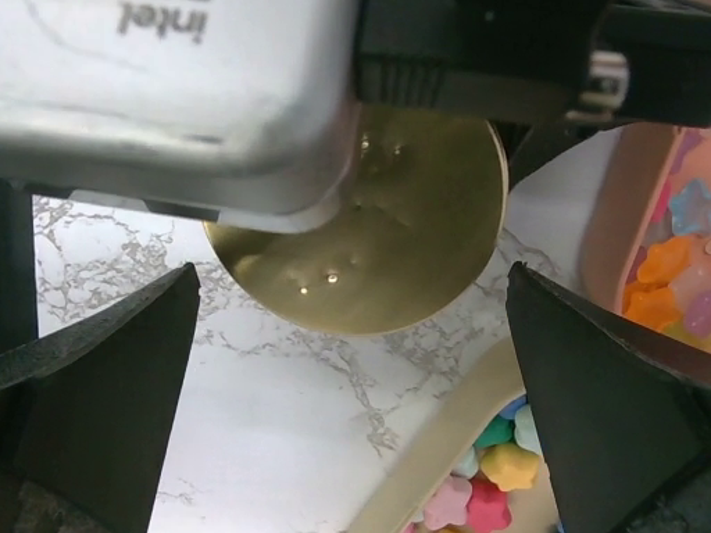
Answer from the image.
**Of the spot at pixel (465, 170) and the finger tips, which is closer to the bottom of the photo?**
The finger tips.

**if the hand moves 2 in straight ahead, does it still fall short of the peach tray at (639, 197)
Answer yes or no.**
No.

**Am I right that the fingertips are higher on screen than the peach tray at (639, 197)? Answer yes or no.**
No.

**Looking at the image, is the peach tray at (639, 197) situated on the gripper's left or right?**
Right.

